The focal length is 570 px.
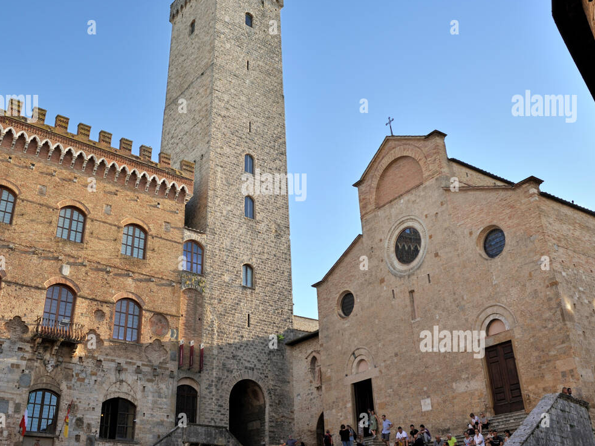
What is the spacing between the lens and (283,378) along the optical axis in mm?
27585

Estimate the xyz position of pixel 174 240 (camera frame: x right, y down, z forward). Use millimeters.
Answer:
(-5629, 810, 25632)

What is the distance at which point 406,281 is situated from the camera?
22240 mm

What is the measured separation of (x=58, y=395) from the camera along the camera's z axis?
2011cm

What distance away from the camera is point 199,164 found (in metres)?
29.6

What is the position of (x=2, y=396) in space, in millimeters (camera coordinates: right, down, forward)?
(-9954, 5868, 18781)

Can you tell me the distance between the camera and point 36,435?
19037 millimetres

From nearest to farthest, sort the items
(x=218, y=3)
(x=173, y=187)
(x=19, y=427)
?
(x=19, y=427)
(x=173, y=187)
(x=218, y=3)

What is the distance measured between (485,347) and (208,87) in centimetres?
2004

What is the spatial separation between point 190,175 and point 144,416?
11196mm

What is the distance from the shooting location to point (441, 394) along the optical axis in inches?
773

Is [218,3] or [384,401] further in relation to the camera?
[218,3]

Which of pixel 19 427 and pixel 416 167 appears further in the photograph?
pixel 416 167

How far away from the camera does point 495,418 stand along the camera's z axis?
58.0 ft

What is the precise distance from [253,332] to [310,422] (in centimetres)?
488

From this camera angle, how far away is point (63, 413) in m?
19.9

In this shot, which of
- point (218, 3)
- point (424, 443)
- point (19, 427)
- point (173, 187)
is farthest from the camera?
point (218, 3)

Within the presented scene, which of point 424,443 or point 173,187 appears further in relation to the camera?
point 173,187

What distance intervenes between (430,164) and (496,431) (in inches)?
403

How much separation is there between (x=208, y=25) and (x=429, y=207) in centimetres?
1871

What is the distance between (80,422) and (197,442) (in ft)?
14.7

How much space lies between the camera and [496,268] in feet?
62.7

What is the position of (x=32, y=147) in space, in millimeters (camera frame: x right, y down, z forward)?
(-10796, -3100, 22578)
